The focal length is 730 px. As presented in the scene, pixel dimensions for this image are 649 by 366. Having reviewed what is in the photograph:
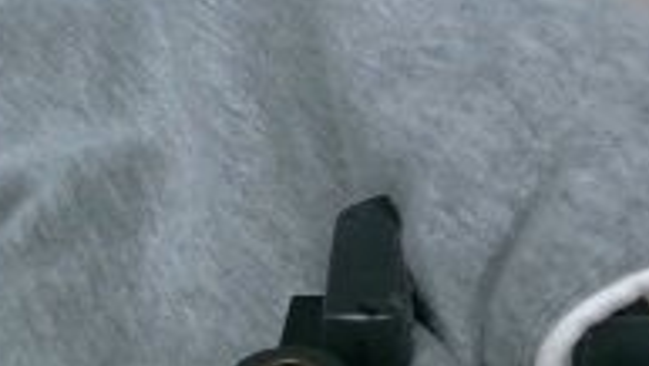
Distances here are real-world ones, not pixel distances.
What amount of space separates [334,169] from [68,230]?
56 mm

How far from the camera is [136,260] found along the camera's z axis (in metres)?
0.157

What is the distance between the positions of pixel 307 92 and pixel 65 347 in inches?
2.80

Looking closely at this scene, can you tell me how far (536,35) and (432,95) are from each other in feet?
0.052

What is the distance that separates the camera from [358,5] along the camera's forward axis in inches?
4.69

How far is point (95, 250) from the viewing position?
0.156 m

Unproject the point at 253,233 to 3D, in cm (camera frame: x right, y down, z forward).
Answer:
(-1.4, 1.0, 15.0)

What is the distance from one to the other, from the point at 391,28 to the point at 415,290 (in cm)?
4.3

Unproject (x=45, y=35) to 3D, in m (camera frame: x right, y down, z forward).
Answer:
(-0.063, -0.033, 0.173)

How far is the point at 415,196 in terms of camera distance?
9.3cm

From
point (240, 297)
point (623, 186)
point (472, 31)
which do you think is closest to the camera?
point (623, 186)

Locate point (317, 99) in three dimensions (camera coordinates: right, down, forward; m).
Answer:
(-0.001, -0.018, 0.156)

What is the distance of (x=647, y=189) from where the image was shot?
7.6cm

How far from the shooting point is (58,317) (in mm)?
150

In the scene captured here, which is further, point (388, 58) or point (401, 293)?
point (388, 58)

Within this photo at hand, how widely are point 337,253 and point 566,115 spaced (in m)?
0.032

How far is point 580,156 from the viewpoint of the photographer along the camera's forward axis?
8.2 centimetres

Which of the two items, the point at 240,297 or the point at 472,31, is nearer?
the point at 472,31

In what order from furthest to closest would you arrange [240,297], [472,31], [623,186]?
[240,297] → [472,31] → [623,186]

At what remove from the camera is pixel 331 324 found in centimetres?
7.8

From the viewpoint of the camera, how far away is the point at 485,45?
0.321 feet

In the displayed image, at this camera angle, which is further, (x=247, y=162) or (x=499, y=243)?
(x=247, y=162)
